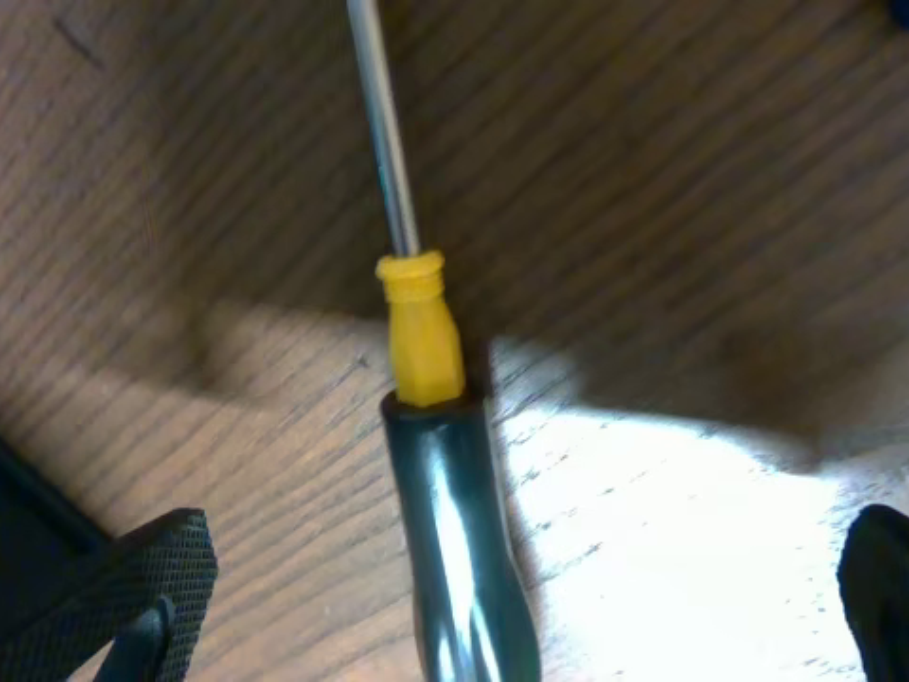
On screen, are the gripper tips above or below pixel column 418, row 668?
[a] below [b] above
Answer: [b]
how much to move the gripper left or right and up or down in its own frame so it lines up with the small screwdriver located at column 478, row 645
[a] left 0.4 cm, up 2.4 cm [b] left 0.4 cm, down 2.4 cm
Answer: [b]
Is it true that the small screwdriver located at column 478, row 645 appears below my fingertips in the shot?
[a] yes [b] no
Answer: [a]
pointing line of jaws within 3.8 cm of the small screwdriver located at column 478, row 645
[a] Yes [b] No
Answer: [a]
